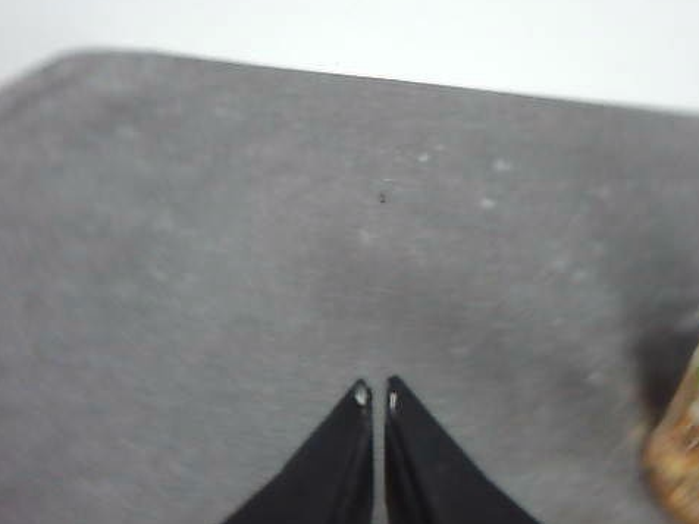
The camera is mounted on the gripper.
**camera to the spot at (269, 151) distance pls
(A) 0.306 meters (B) 0.516 meters**
(B) 0.516 meters

**how far away is the spot at (667, 501) from the camera in this shot
(A) 0.489 meters (B) 0.265 meters (C) 0.143 meters (D) 0.077 meters**
(B) 0.265 meters

**Based on this photo, what's the distance between the spot at (181, 63) and the spot at (598, 496)?
(A) 0.578 meters (B) 1.114 meters**
(A) 0.578 meters

**Determine whether the spot at (342, 125) is positioned farther from the camera than the spot at (598, 496).
(A) No (B) Yes**
(B) Yes

**Need depth of the spot at (181, 63) from the camera.
(A) 0.683 meters (B) 0.357 meters (C) 1.307 meters (D) 0.187 meters**
(A) 0.683 meters

